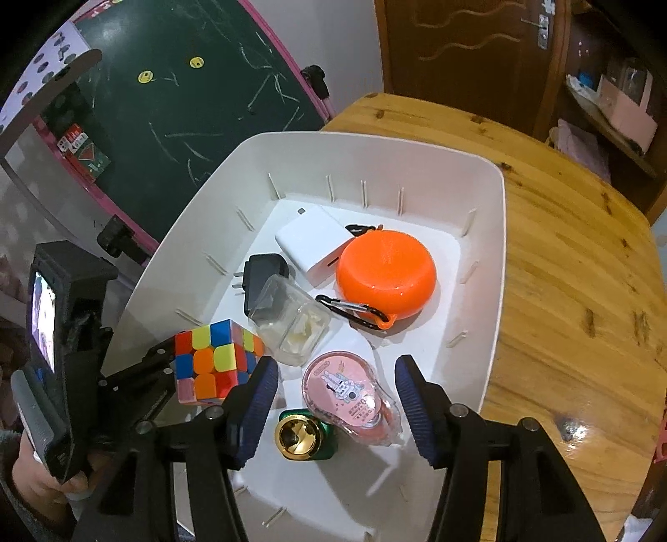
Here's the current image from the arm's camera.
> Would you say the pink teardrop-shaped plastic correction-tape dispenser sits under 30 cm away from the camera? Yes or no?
Yes
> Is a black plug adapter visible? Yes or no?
Yes
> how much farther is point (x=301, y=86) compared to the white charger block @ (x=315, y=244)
Around 24.3 cm
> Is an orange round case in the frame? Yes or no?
Yes
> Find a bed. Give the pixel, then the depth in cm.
No bed in view, so I can't say.
